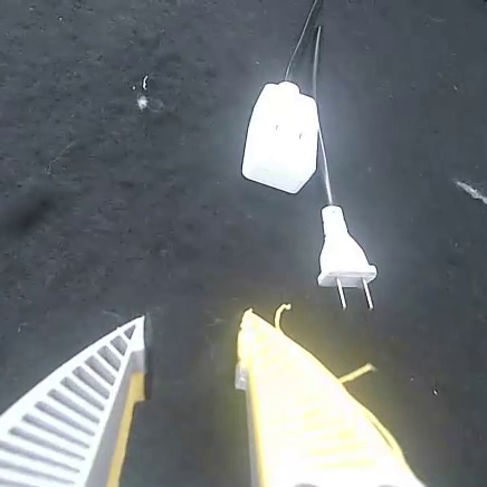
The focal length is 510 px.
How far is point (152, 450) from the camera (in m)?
0.18
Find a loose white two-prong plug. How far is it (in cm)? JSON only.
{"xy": [345, 255], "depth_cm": 22.3}
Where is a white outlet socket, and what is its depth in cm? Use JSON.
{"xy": [282, 136], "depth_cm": 23.0}
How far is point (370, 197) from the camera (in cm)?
26.0
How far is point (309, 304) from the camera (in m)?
0.22
